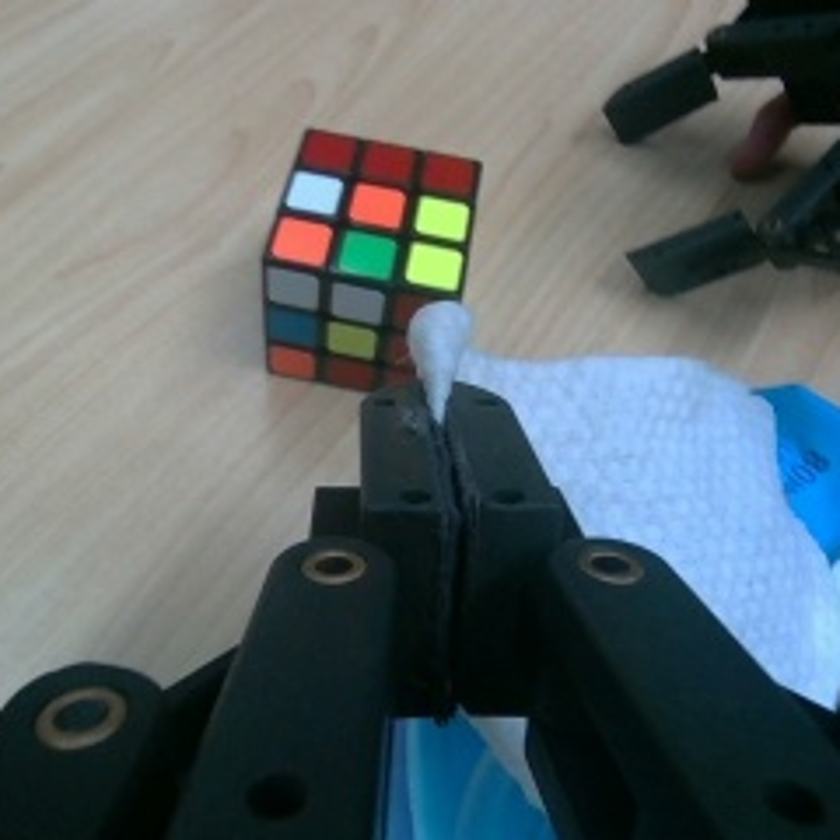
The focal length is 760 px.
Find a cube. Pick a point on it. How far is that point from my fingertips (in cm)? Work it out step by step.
Where the fingertips would meet: at (421, 471), depth ≈ 11.4 cm
Cube: at (376, 218), depth ≈ 21.6 cm
Ahead = object depth - fingertip depth = 21.6 - 11.4 = 10.2 cm
Right of the fingertips ≈ -0.4 cm
Down from the fingertips ≈ -6.5 cm
Straight-line distance = √(ahead² + right² + down²) = √(10.2² + (-0.4)² + (-6.5)²) = 12.1 cm
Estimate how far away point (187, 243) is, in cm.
28.0
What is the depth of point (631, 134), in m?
0.316
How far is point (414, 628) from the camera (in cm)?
8.2
